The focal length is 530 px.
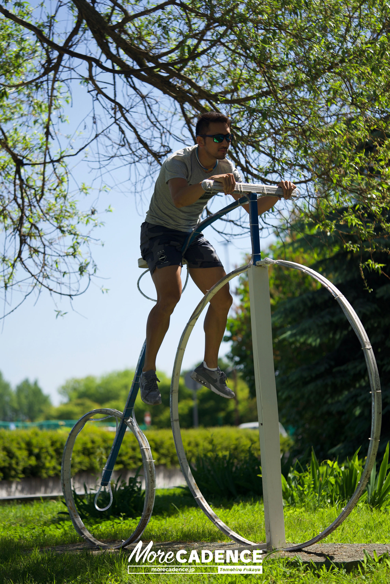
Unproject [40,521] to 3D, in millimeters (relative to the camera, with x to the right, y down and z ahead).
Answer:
(-1567, 2336, 5363)

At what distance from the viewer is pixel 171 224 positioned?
360 cm

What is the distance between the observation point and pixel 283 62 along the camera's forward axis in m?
4.04

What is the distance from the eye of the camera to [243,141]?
15.5 feet

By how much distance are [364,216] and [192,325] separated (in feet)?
9.89

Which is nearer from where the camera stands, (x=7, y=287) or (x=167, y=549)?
(x=167, y=549)

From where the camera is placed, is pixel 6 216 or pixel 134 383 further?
pixel 6 216

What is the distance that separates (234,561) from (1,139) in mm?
4826

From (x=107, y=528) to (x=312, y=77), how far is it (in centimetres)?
409

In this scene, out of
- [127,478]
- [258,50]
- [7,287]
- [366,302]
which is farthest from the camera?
[127,478]

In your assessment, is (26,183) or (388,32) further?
(26,183)

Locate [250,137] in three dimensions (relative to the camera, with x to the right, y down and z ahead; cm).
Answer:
(49, -137, 466)

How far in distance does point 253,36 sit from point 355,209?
1606 mm

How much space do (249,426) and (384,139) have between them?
29796mm

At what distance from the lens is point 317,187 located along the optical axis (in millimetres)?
4602

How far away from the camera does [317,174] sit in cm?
444

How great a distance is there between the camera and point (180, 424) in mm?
41906

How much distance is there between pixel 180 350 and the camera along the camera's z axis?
11.0ft

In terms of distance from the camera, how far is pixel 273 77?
4.23m

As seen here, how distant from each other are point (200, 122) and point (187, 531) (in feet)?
9.67

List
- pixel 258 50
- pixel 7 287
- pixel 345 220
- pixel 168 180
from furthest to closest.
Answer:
pixel 7 287, pixel 345 220, pixel 258 50, pixel 168 180

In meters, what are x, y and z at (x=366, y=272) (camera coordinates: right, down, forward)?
(2.93, -0.33, 9.04)

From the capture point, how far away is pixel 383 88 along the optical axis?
13.3 feet
